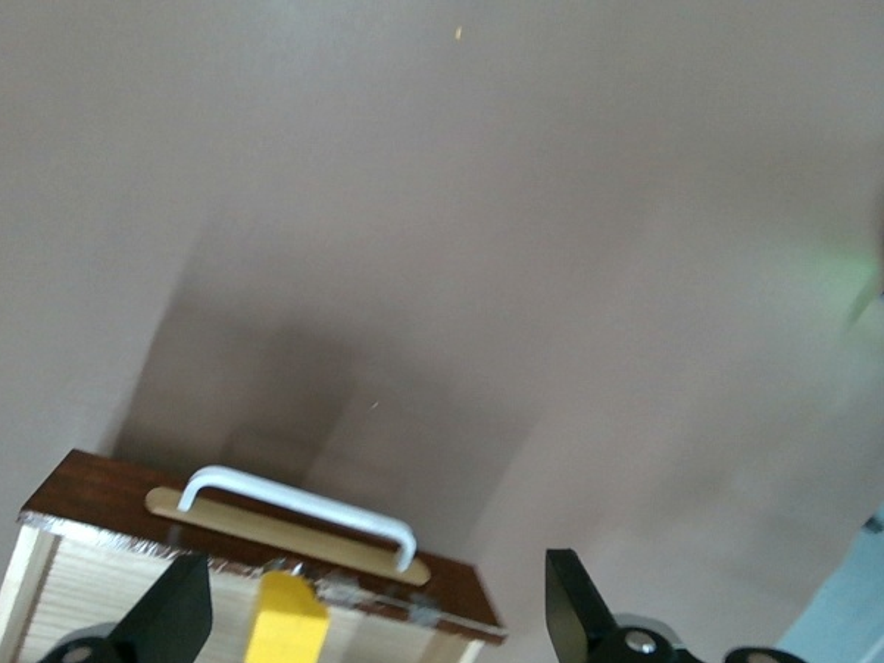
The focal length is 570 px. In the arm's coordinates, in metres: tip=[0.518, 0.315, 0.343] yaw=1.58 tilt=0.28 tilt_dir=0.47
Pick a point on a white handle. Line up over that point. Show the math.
White handle: pixel (212, 477)
Going straight down, the gripper lands at: (347, 281)
Gap right in the image ≈ -0.096 m
Gap up in the image ≈ -0.087 m
Image right, in the arm's axes = (cos(yaw), sin(yaw)) = (cos(1.58), sin(1.58)) = (-0.009, 1.000)
Image up, in the arm's axes = (-sin(yaw), cos(yaw)) = (-1.000, -0.009)
Move = gap right × image right + gap up × image up = -0.096 × (-0.009, 1.000) + (-0.087) × (-1.000, -0.009) = (0.088, -0.095) m
Target = tip + move = (0.518, 0.315) + (0.088, -0.095) = (0.606, 0.220) m
Distance to move = √(0.088² + (-0.095)²) = 0.129 m
Lined up to begin with (within 0.02 m)? 0.129 ≥ 0.02, so no
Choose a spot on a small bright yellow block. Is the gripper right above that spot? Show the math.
Small bright yellow block: pixel (290, 624)
Going straight down, the gripper lands at: (347, 281)
Gap right in the image ≈ -0.055 m
Gap up in the image ≈ -0.194 m
Image right, in the arm's axes = (cos(yaw), sin(yaw)) = (cos(1.58), sin(1.58)) = (-0.009, 1.000)
Image up, in the arm's axes = (-sin(yaw), cos(yaw)) = (-1.000, -0.009)
Move = gap right × image right + gap up × image up = -0.055 × (-0.009, 1.000) + (-0.194) × (-1.000, -0.009) = (0.194, -0.053) m
Target = tip + move = (0.518, 0.315) + (0.194, -0.053) = (0.712, 0.262) m
Distance to move = √(0.194² + (-0.053)²) = 0.201 m
Lined up (within 0.02 m)? 0.201 ≥ 0.02, so no
